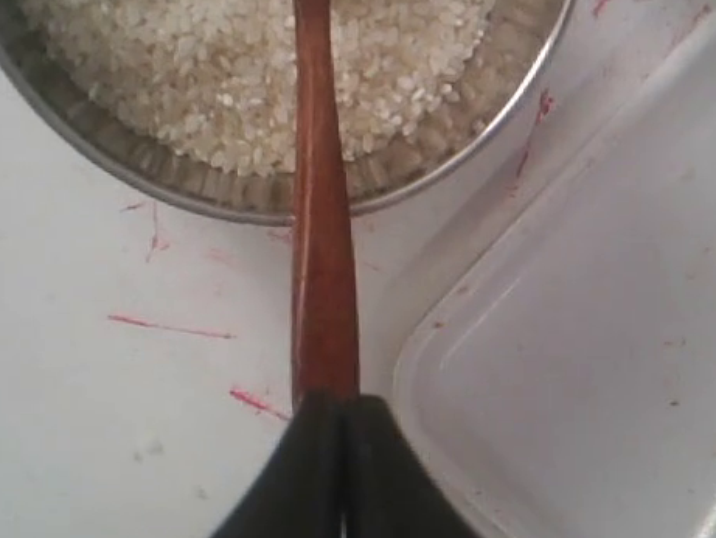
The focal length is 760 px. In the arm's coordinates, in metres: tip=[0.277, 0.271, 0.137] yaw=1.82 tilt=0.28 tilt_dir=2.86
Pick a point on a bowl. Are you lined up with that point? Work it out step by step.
Bowl: pixel (205, 192)
Spot straight below the gripper: (275, 336)
Error right in the picture ≈ -0.022 m
Error up in the picture ≈ 0.045 m
Picture right, in the arm's axes = (cos(yaw), sin(yaw)) = (cos(1.82), sin(1.82)) = (-0.247, 0.969)
Picture up, in the arm's axes = (-sin(yaw), cos(yaw)) = (-0.969, -0.247)
Move = error right × picture right + error up × picture up = -0.022 × (-0.247, 0.969) + 0.045 × (-0.969, -0.247) = (-0.038, -0.032) m
Target = tip + move = (0.277, 0.271) + (-0.038, -0.032) = (0.239, 0.239) m
Length of the move = √((-0.038)² + (-0.032)²) = 0.050 m
Lined up (within 0.02 m)? 0.050 ≥ 0.02, so no
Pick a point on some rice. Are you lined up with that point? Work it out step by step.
Rice: pixel (174, 34)
Spot straight below the gripper: (275, 336)
Error right in the picture ≈ -0.029 m
Error up in the picture ≈ 0.083 m
Picture right, in the arm's axes = (cos(yaw), sin(yaw)) = (cos(1.82), sin(1.82)) = (-0.247, 0.969)
Picture up, in the arm's axes = (-sin(yaw), cos(yaw)) = (-0.969, -0.247)
Move = error right × picture right + error up × picture up = -0.029 × (-0.247, 0.969) + 0.083 × (-0.969, -0.247) = (-0.073, -0.049) m
Target = tip + move = (0.277, 0.271) + (-0.073, -0.049) = (0.204, 0.222) m
Length of the move = √((-0.073)² + (-0.049)²) = 0.088 m
Lined up (within 0.02 m)? 0.088 ≥ 0.02, so no
